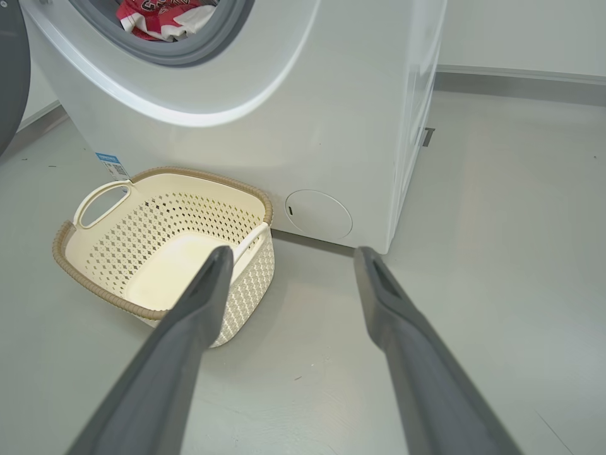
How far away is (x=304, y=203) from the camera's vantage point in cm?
47.4

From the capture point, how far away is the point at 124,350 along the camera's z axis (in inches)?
16.51

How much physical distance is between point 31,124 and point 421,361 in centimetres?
157.5

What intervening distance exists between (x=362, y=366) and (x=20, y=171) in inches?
44.01

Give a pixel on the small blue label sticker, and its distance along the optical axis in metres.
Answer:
(110, 163), 0.596 metres

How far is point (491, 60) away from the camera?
77.4 cm

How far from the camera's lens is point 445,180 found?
625mm

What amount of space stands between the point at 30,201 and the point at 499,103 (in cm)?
121.9

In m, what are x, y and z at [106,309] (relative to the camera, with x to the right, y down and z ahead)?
(-0.326, 0.134, 0.482)

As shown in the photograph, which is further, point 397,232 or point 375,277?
point 397,232

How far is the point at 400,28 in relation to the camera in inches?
11.07

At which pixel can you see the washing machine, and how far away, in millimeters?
(269, 145), 420 millimeters

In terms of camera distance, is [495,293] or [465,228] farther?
[465,228]

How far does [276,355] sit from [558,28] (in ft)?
2.824

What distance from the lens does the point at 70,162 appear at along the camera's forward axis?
2.882 ft

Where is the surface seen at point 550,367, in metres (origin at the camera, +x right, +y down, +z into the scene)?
(0.287, 0.162, 0.358)

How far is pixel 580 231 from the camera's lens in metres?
0.499

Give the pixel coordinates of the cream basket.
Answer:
[250,297]

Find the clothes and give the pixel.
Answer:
(155, 15)

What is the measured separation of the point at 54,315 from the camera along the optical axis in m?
0.484

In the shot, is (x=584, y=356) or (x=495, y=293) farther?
(x=495, y=293)
